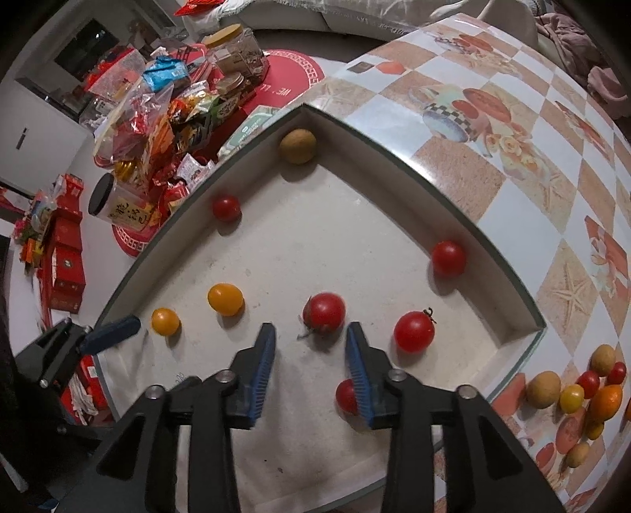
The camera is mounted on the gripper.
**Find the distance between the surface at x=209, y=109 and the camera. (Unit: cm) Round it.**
40

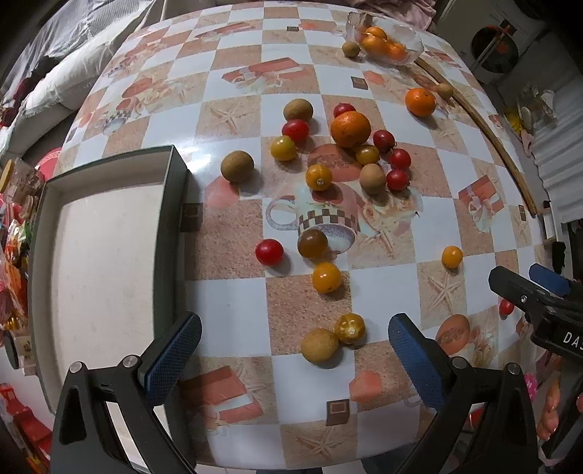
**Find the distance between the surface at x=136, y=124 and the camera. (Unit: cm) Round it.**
19

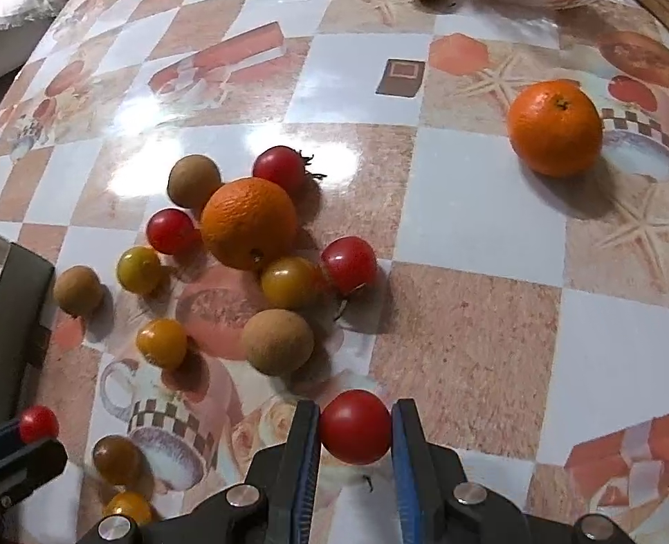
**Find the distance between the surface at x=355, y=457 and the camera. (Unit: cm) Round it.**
11

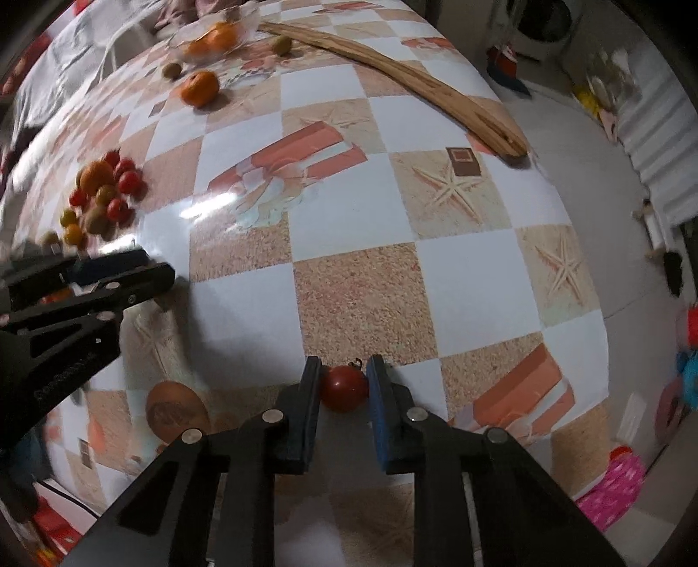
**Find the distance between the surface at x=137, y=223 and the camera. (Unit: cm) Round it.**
15

